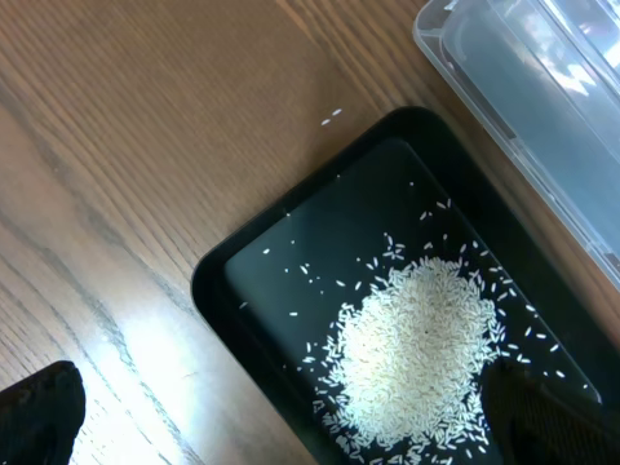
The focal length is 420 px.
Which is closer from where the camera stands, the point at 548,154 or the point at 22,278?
the point at 22,278

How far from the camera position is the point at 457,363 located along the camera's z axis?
0.977 feet

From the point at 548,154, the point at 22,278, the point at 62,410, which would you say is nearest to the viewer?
the point at 62,410

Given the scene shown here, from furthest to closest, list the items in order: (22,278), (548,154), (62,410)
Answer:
1. (548,154)
2. (22,278)
3. (62,410)

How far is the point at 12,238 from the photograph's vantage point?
0.885 ft

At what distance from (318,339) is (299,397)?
0.042 metres

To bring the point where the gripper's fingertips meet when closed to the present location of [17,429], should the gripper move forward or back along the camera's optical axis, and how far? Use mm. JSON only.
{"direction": "back", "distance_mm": 25}

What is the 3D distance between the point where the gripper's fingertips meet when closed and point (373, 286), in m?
0.204

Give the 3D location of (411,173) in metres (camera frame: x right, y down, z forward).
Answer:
(0.069, -0.041, 0.296)

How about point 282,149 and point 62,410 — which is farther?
point 282,149

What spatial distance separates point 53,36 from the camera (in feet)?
0.905

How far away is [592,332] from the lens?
0.300 m

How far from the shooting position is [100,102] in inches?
10.95

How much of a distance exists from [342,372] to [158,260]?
148 mm

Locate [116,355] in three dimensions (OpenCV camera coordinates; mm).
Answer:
(-132, 84, 275)

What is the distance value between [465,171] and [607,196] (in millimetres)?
115

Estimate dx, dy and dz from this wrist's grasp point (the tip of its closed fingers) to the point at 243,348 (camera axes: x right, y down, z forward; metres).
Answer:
(-0.037, 0.044, 0.185)

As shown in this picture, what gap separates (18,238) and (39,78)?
11.1 centimetres

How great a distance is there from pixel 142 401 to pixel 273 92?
0.756 ft

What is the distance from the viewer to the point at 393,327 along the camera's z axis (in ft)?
0.961

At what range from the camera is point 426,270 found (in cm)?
29.7

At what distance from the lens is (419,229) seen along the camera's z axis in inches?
11.67

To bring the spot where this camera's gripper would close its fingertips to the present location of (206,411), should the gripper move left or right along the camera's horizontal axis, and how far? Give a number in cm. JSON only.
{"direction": "left", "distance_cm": 6.3}

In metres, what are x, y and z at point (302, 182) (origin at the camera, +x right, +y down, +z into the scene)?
(-0.005, -0.033, 0.277)

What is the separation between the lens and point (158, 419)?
278 mm

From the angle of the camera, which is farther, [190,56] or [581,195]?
[581,195]

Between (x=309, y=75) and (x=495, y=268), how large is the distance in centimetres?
18.7
